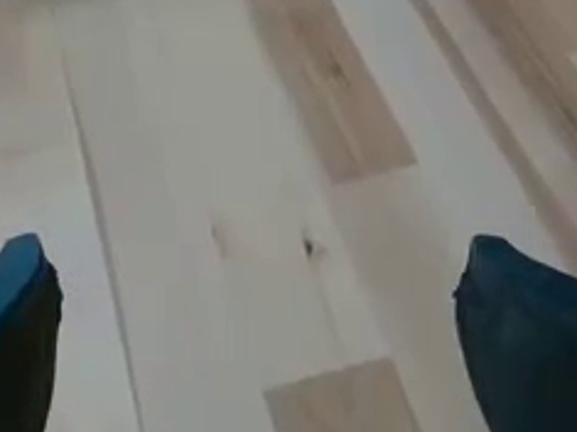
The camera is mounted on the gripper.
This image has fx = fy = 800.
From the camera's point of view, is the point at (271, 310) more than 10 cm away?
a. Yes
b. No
a.
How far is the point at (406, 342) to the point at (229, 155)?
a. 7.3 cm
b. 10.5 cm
b.
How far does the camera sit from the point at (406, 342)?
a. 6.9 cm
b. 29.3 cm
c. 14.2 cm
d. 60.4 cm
b.
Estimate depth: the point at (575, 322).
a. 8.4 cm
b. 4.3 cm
a.
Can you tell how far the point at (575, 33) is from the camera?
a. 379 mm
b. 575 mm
a.
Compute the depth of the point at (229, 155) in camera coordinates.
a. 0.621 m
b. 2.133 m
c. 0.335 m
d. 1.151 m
c.
